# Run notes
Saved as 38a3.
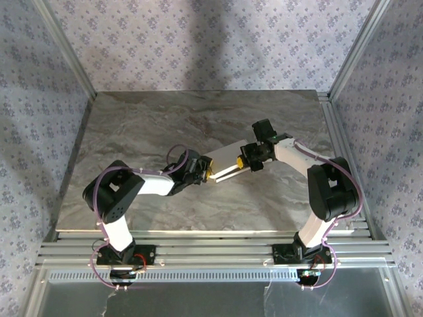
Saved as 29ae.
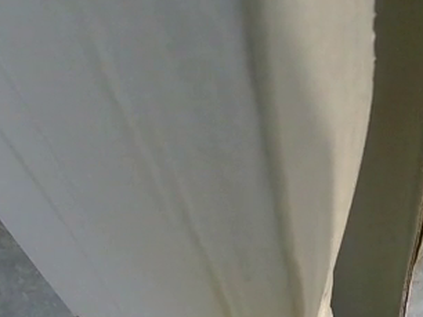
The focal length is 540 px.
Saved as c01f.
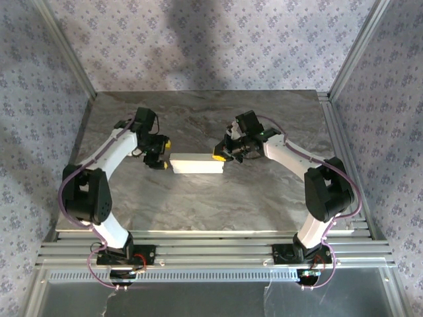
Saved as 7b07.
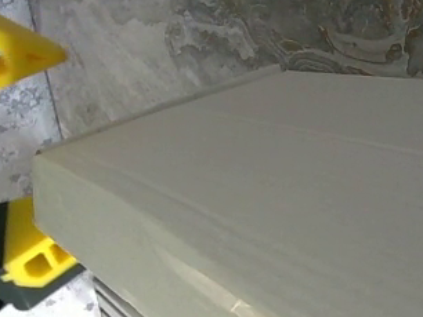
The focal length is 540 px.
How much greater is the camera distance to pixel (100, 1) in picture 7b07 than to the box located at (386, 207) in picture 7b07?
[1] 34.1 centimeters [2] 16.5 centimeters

1

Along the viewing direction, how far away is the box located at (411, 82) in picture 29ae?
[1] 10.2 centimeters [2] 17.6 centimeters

1

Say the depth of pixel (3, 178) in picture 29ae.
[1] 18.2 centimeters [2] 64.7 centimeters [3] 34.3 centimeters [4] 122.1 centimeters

1

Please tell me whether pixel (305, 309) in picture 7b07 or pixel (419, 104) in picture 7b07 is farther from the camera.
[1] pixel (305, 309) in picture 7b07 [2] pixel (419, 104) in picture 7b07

2

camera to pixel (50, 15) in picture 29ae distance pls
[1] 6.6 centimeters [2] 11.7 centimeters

2

